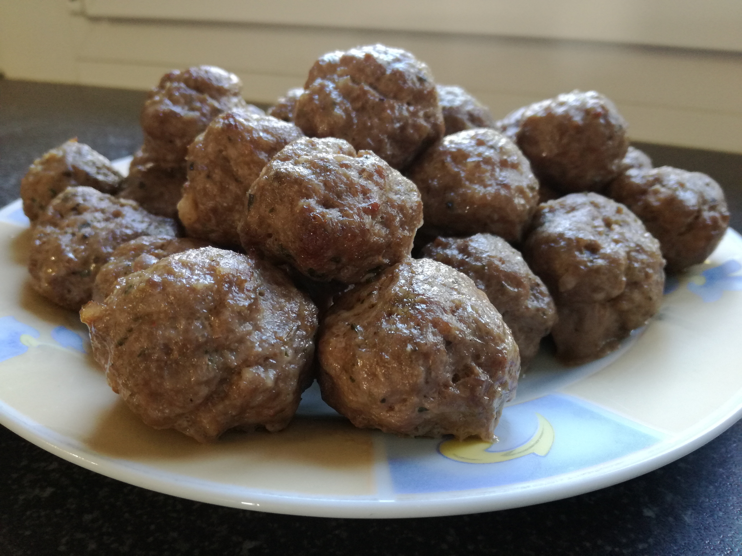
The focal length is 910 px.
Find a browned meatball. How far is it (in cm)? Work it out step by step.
Pixel: (207, 342)
Endpoints: (91, 331), (312, 354)
Span in pixels = √((312 − 91)² + (354 − 331)²) = 222 px
True span ≈ 4.1 cm
Depth = focal length × true span / span in pixels = 910 × 4.1 / 222 = 16.8 cm
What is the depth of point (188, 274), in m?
0.172
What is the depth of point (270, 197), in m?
0.180
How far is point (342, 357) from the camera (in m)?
0.173
